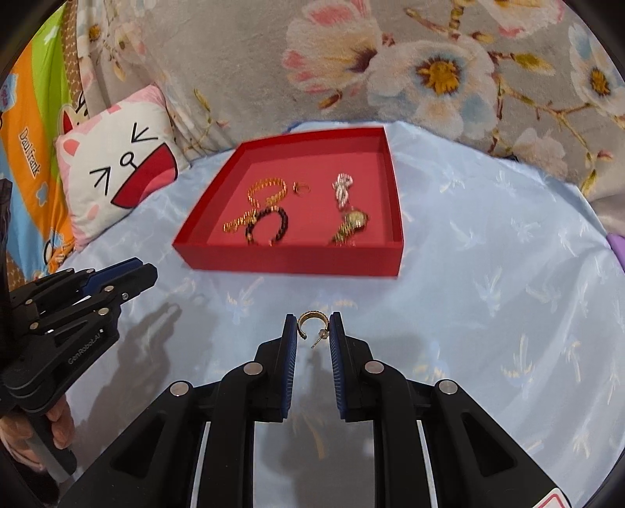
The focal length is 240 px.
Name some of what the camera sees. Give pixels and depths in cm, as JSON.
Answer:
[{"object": "red tray", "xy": [293, 259], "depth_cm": 22.1}, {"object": "cat-face pillow", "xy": [116, 167], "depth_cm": 38.1}]

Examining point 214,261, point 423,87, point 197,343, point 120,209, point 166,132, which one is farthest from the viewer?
point 166,132

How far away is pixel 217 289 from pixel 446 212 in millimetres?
281

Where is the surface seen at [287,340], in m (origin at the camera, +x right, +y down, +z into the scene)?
(-0.011, 0.032, 0.096)

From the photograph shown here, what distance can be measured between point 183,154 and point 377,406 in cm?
67.7

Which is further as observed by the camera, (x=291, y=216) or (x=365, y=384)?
(x=291, y=216)

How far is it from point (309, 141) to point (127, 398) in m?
0.430

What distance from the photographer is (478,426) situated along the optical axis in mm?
45

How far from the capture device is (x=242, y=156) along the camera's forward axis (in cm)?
38.0

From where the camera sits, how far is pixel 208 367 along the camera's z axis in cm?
18.3

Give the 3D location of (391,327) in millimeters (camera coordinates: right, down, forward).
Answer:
(64, 54, 189)

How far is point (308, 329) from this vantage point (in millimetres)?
199

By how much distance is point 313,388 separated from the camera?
0.164 metres

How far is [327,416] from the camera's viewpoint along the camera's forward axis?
0.147 m

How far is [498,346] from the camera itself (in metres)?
0.151

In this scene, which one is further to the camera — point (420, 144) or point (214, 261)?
point (420, 144)

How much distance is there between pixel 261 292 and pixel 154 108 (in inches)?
23.61

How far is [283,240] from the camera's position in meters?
0.278
